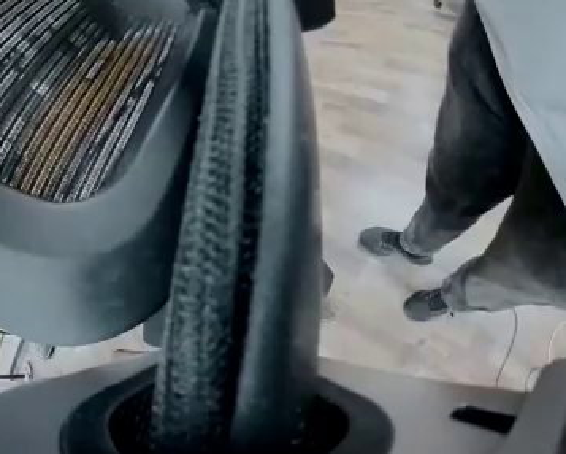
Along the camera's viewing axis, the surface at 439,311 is 84 centimetres out.
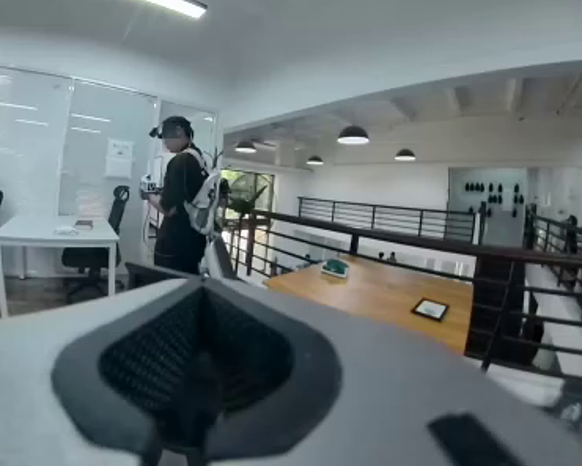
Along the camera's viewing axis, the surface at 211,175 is 130 centimetres out.
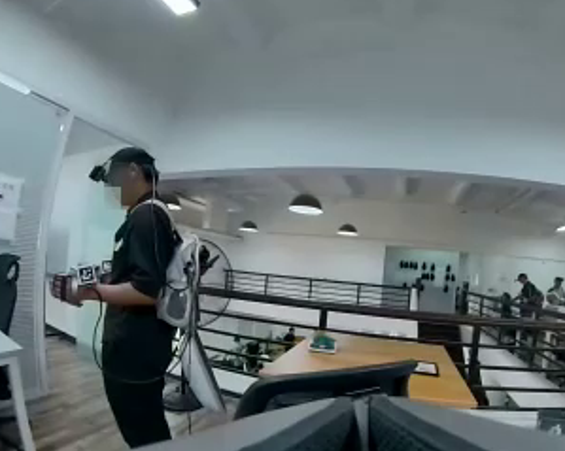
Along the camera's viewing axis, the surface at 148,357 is 117 centimetres out.
